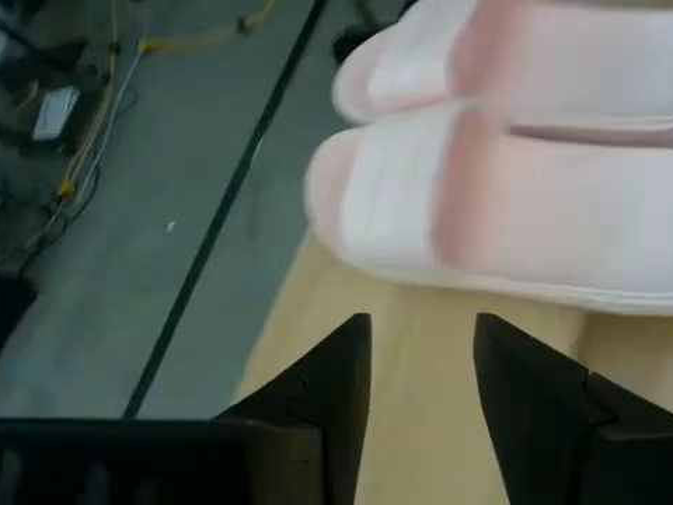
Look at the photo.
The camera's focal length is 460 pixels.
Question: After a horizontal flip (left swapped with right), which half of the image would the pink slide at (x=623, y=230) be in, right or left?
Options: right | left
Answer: left

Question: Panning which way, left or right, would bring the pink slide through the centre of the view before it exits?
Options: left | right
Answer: right

